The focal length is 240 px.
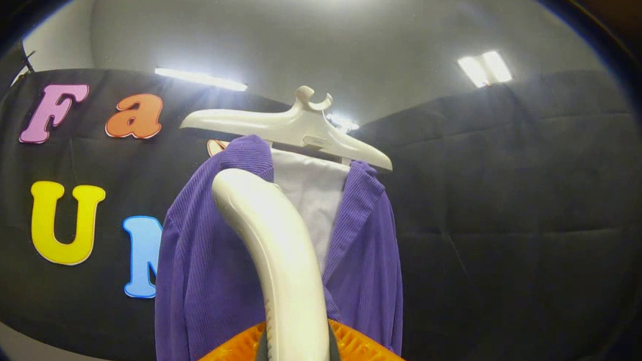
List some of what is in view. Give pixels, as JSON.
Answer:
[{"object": "paired lamp", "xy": [484, 68]}, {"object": "narrow strip light", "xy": [199, 79]}]

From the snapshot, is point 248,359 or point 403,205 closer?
point 248,359

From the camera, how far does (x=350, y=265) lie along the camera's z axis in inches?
11.90

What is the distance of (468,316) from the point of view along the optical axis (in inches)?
19.61

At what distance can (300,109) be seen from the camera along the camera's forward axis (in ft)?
1.277

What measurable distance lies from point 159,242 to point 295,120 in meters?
0.620

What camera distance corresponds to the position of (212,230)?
230 millimetres

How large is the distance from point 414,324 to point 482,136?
75.1 cm

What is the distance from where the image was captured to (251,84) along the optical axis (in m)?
2.569

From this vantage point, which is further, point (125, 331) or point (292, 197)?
point (125, 331)

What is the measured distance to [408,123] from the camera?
3.113ft

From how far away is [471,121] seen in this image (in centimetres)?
72.1

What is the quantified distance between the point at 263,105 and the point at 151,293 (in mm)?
1026

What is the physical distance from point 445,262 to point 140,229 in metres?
0.964

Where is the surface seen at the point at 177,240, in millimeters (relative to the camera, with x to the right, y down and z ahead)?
(-153, 69, 217)

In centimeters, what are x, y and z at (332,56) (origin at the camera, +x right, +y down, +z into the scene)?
(15.5, -151.0, 221.4)

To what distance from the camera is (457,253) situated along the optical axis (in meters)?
0.620

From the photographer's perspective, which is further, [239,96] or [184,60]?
[184,60]
